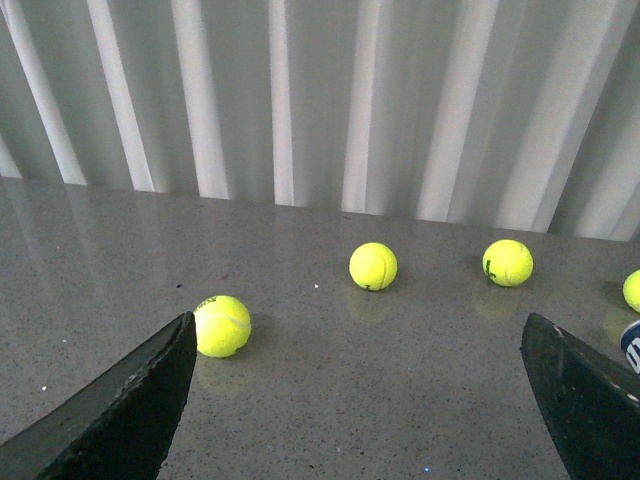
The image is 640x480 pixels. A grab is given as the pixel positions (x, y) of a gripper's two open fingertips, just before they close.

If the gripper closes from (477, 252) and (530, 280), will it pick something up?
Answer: Yes

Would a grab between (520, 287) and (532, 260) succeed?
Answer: No

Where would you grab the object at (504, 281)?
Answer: [[478, 263], [535, 266]]

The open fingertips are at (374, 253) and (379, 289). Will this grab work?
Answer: Yes

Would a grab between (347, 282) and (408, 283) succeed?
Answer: No

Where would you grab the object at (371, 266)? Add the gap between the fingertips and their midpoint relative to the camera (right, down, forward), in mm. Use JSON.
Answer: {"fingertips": [[342, 269], [404, 271]], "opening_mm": 86, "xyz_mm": [75, 34, 551]}

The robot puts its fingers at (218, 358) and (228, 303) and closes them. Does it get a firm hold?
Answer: Yes

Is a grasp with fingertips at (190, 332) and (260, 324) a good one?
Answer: Yes

